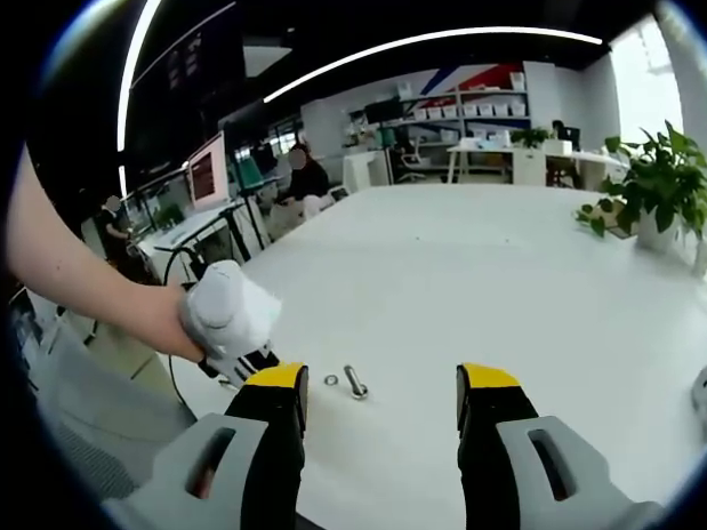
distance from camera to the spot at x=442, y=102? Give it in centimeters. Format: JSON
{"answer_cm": 379.5}
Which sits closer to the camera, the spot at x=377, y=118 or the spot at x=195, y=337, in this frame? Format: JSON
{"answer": "spot at x=195, y=337"}
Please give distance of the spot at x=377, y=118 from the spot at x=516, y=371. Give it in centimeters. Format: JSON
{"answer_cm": 398.6}
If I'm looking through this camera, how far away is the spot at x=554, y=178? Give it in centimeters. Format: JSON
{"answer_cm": 229.7}
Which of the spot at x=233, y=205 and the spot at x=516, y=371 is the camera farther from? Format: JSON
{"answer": "spot at x=233, y=205"}
